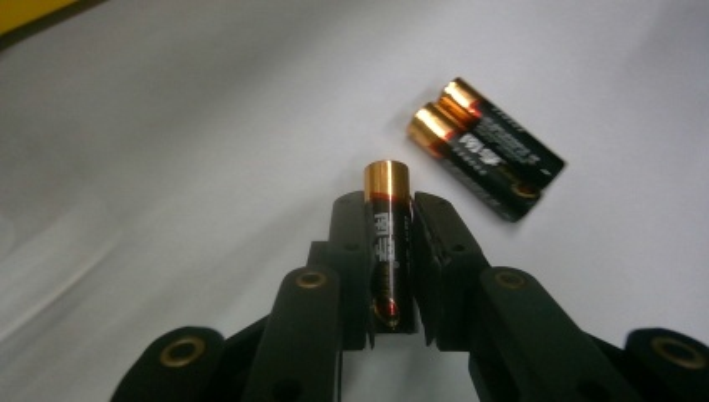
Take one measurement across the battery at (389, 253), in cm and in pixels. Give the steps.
Real span ≈ 4.3 cm
Opposite edges: (386, 161), (392, 332)
Span in the image = √((392 − 386)² + (332 − 161)²) = 171 px
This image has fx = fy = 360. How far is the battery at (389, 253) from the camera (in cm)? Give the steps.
Distance from the camera = focal length × real span ÷ span in the image = 360 × 4.3 ÷ 171 = 9.1 cm
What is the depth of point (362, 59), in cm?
14.6
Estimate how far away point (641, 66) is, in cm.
17.1
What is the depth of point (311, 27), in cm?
14.8
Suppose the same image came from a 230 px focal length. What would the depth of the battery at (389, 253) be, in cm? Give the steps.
Distance from the camera = focal length × real span ÷ span in the image = 230 × 4.3 ÷ 171 = 5.8 cm
